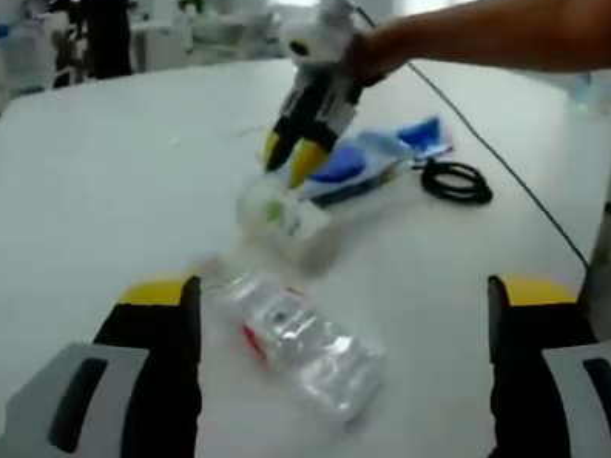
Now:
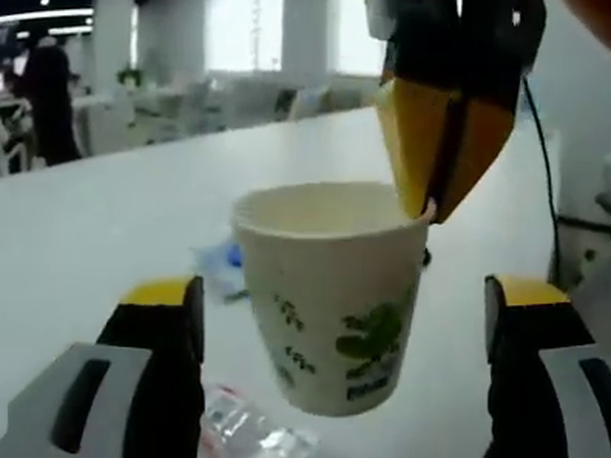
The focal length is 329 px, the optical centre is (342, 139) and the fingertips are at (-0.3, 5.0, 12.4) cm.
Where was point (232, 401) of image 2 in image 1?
[297, 303]
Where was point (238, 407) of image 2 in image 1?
[303, 310]
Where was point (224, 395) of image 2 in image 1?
[289, 296]
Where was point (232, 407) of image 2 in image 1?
[296, 309]
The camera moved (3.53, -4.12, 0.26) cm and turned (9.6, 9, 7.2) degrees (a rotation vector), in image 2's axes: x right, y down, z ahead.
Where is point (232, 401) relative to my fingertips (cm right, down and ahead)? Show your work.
In image 1: (297, 303)
Lens distortion: too large to triangulate
Depth by eye ≈ 16.5 cm
Right of the camera ≈ -7.7 cm
Down from the camera ≈ 18.4 cm
Offset = (right, down, depth) − fingertips = (-7.7, 18.4, 16.5) − (-0.3, 5.0, 12.4) = (-7.4, 13.4, 4.1) cm
Would the fingertips close on that exact spot? no
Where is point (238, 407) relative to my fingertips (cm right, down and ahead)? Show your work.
In image 1: (303, 310)
Lens distortion: too large to triangulate
Depth by eye ≈ 16.0 cm
Right of the camera ≈ -7.1 cm
Down from the camera ≈ 18.4 cm
Offset = (right, down, depth) − fingertips = (-7.1, 18.4, 16.0) − (-0.3, 5.0, 12.4) = (-6.8, 13.4, 3.6) cm
Would the fingertips close on that exact spot? no
